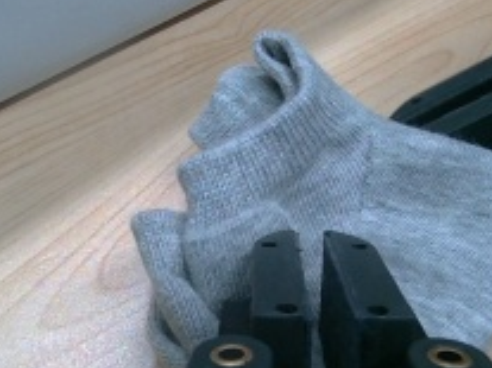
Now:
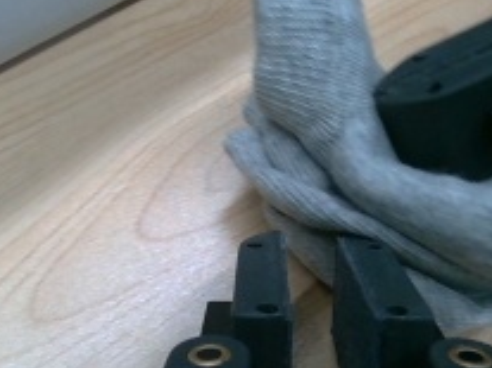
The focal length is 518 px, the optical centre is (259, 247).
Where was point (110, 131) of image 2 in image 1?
[161, 131]
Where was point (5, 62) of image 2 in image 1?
[64, 71]
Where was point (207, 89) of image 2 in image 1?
hidden
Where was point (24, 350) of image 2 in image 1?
[97, 311]
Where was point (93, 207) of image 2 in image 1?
[150, 194]
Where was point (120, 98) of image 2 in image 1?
[167, 103]
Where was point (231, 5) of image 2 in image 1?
[261, 28]
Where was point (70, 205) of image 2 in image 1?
[129, 191]
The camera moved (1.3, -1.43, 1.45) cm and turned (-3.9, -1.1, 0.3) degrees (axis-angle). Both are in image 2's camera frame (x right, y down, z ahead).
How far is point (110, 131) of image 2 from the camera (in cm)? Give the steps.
Same point in image 1: (161, 131)
Lens distortion: small
Without the rotation = (161, 131) rotated by (3.9, 1.1, -0.3) degrees = (169, 94)
Parallax in x = 169 − 110 = 59 px
Pixels from centre = 169 − 259 = -90 px
Depth = (focal length × move right − pixels from centre × move ahead) / parallax = (518 × 1.3 − (-90) × 1.45) / 59 = (673.4 − (-130.5)) / 59 = 803.9 / 59 = 13.6 cm
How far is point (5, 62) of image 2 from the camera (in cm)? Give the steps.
Same point in image 1: (64, 71)
Lens distortion: small
Without the rotation = (64, 71) rotated by (3.9, 1.1, -0.3) degrees = (69, 33)
Parallax in x = 69 − 5 = 64 px
Pixels from centre = 69 − 259 = -190 px
Depth = (focal length × move right − pixels from centre × move ahead) / parallax = (518 × 1.3 − (-190) × 1.45) / 64 = (673.4 − (-275.5)) / 64 = 948.9 / 64 = 14.8 cm
